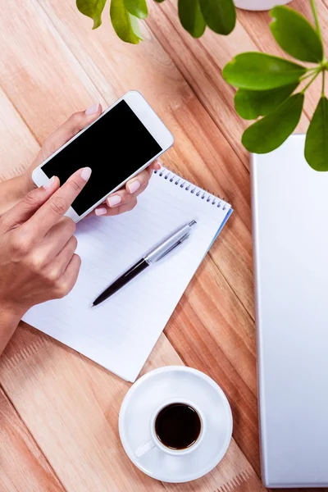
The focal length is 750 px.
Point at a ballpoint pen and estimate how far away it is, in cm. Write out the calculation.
Location: (148, 260)
Opposite edges: (93, 304), (195, 222)
Size in pixels = sqrt((195 - 93)^2 + (304 - 222)^2) = 131 px
Real size: about 13.8 cm
Depth = focal length * real size / size in pixels = 750 * 13.8 / 131 = 79.0 cm
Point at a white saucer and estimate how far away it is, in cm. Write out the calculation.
Location: (152, 400)
Opposite edges: (158, 369), (193, 479)
Size in pixels = sqrt((193 - 158)^2 + (479 - 369)^2) = 115 px
Real size: about 11.8 cm
Depth = focal length * real size / size in pixels = 750 * 11.8 / 115 = 77.0 cm
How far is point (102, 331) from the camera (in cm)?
78.8
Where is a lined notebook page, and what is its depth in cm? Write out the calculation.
Location: (146, 293)
Opposite edges: (77, 350), (195, 188)
Size in pixels = sqrt((195 - 77)^2 + (350 - 188)^2) = 200 px
Real size: about 21.2 cm
Depth = focal length * real size / size in pixels = 750 * 21.2 / 200 = 79.5 cm
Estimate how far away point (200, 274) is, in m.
0.792
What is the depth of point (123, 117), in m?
0.722
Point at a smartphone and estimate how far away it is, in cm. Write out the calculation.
Location: (109, 152)
Opposite edges: (37, 184), (155, 114)
Size in pixels = sqrt((155 - 37)^2 + (184 - 114)^2) = 137 px
Real size: about 13.5 cm
Depth = focal length * real size / size in pixels = 750 * 13.5 / 137 = 73.9 cm
